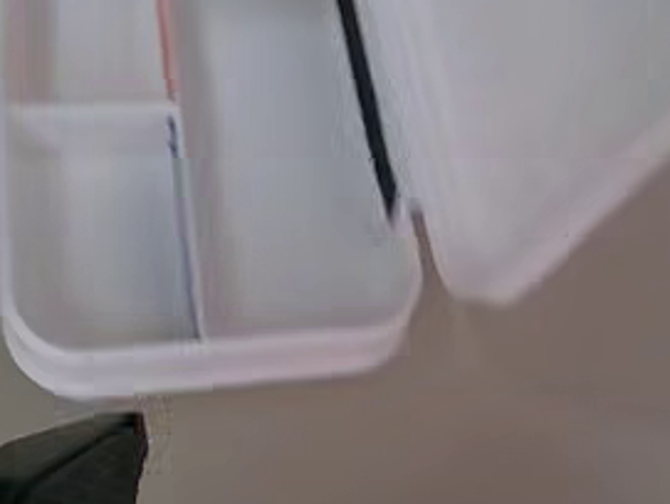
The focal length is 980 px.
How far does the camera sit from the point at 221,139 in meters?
0.24

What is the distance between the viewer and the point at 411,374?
213mm

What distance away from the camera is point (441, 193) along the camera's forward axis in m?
0.23

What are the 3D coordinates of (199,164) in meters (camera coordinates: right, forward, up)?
(-0.032, 0.239, 0.021)

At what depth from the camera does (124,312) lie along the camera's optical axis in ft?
0.70

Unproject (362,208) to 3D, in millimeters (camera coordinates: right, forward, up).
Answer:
(7, 236, 10)

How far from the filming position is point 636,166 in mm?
155

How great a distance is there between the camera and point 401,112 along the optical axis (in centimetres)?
24.2

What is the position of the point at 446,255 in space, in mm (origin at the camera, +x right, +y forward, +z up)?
(26, 222, -1)

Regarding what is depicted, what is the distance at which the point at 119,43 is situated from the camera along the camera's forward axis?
25.9cm

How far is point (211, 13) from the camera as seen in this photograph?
0.873ft

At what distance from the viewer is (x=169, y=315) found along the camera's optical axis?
215mm

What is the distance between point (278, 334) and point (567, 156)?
0.235 ft
